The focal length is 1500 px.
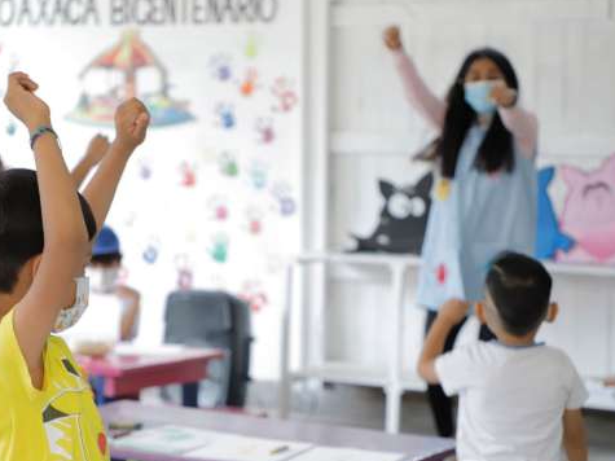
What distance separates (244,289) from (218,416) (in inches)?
107

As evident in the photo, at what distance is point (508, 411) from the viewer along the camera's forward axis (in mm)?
3098

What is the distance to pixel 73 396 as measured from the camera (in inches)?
83.2

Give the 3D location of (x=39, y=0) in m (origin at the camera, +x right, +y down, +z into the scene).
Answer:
(-1.30, -1.12, 7.23)

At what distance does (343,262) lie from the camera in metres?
6.43

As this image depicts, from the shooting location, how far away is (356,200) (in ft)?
21.3

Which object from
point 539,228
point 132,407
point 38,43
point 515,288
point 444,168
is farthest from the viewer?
point 38,43

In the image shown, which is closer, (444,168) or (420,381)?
(444,168)

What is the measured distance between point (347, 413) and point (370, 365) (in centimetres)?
27

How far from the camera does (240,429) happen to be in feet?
12.5

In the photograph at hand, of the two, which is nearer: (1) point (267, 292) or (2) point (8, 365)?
(2) point (8, 365)

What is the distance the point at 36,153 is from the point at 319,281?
184 inches

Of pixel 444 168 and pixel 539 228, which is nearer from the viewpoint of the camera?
pixel 444 168

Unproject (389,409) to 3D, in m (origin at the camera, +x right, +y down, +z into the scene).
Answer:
(0.33, 0.72, 5.99)

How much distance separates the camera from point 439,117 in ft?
16.7

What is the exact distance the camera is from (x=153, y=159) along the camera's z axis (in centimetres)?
692

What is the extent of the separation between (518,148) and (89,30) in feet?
9.39

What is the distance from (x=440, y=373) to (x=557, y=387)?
0.86 feet

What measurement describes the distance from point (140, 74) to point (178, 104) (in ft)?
0.84

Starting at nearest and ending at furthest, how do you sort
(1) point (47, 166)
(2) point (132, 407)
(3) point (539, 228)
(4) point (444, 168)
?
(1) point (47, 166), (2) point (132, 407), (4) point (444, 168), (3) point (539, 228)

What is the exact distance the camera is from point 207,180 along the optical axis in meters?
6.80

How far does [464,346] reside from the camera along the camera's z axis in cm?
326

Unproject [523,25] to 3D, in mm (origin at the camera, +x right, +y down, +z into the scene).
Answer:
(872, -828, 6090)
